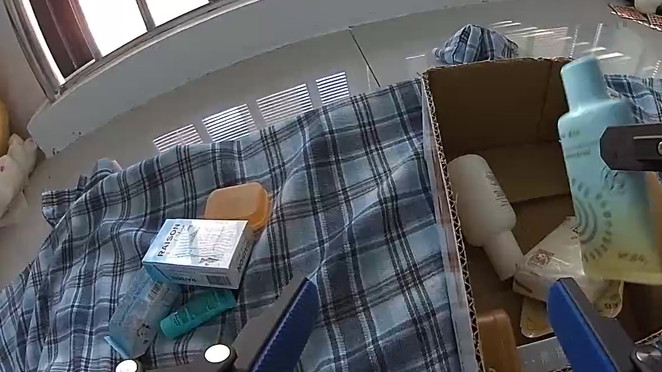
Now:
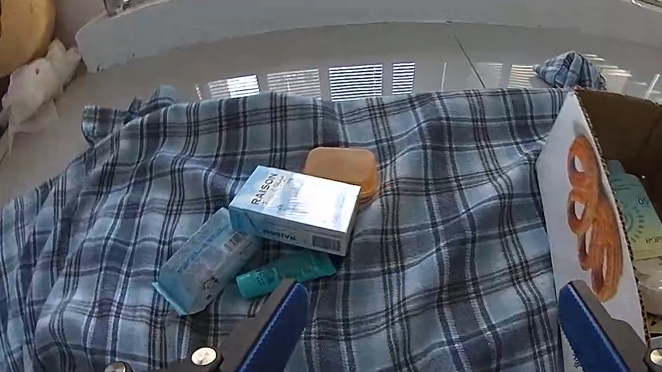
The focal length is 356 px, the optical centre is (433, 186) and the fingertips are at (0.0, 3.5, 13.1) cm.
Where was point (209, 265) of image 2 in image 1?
[138, 315]
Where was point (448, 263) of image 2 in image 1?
[327, 281]
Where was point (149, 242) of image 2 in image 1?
[103, 303]
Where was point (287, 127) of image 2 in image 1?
[193, 176]
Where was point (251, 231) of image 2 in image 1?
[165, 279]
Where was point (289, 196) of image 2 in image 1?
[186, 243]
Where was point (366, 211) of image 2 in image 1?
[257, 242]
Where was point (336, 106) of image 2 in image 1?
[236, 144]
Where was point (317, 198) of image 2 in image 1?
[207, 240]
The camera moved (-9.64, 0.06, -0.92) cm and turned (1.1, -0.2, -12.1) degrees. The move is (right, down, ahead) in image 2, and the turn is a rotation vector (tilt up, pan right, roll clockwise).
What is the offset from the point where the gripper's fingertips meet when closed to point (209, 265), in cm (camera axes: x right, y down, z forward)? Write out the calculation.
Same point in image 1: (138, 315)
Lens distortion: too large to triangulate
Depth ≈ 20.4 cm
Right of the camera ≈ -15.3 cm
Down from the camera ≈ 5.4 cm
Offset = (right, down, depth) - fingertips = (-15.3, 5.4, 20.4) - (0.0, 3.5, 13.1) = (-15.3, 1.9, 7.3) cm
Between the fingers? no
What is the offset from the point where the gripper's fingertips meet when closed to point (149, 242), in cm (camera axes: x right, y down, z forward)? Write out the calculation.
Same point in image 1: (103, 303)
Lens distortion: too large to triangulate
Depth ≈ 22.1 cm
Right of the camera ≈ -23.3 cm
Down from the camera ≈ 4.6 cm
Offset = (right, down, depth) - fingertips = (-23.3, 4.6, 22.1) - (0.0, 3.5, 13.1) = (-23.3, 1.1, 9.0) cm
Between the fingers? no
